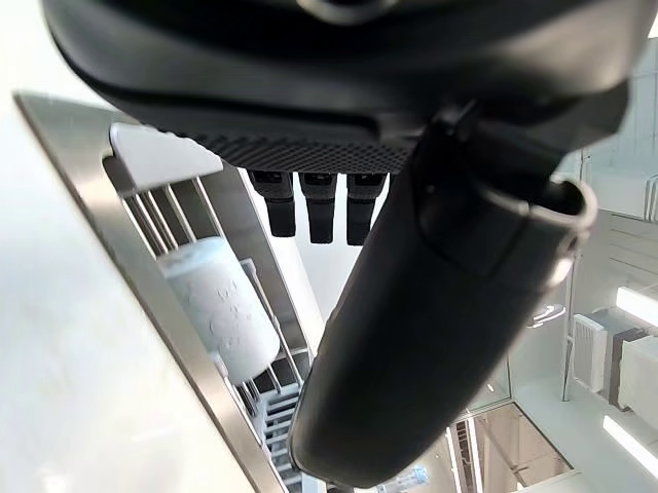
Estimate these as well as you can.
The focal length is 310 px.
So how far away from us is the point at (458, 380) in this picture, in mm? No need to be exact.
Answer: about 64 millimetres
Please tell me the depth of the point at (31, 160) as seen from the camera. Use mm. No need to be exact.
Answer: about 105 millimetres
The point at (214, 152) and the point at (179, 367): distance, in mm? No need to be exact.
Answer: about 124 millimetres
